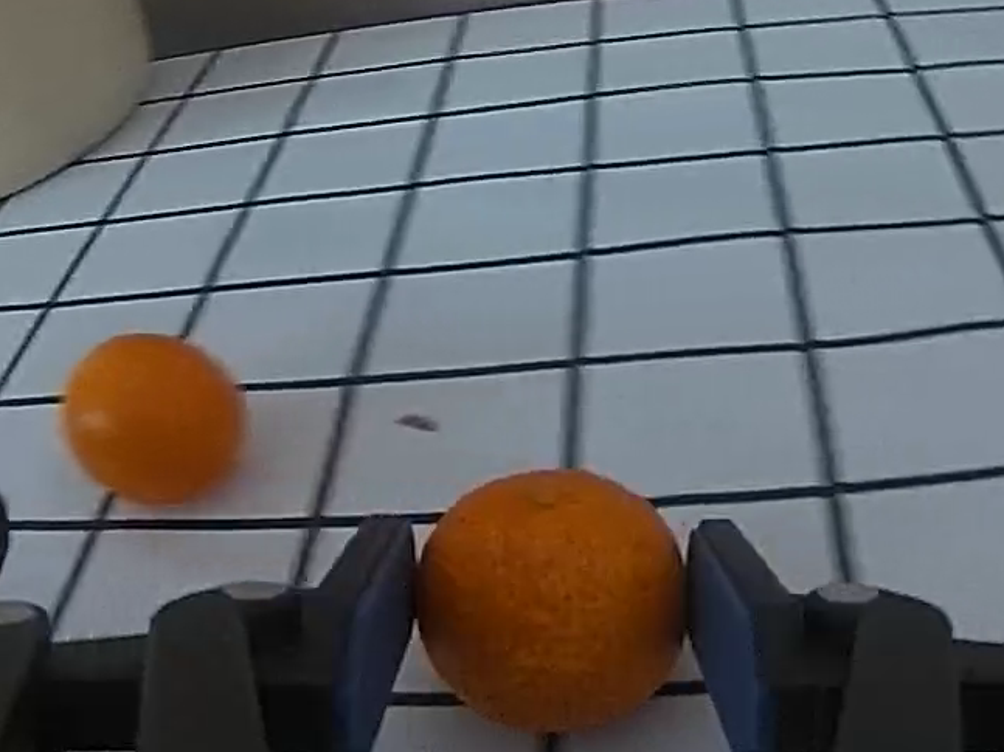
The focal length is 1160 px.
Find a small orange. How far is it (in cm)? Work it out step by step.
Position in the image: (550, 585)
Endpoints: (540, 471), (561, 731)
Span in pixels = √((561 - 540)² + (731 - 471)²) = 261 px
Actual span ≈ 3.1 cm
Depth = focal length · actual span / span in pixels = 1160 · 3.1 / 261 = 13.8 cm
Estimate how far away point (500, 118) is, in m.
0.33
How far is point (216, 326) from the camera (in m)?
0.27
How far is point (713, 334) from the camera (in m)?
0.24
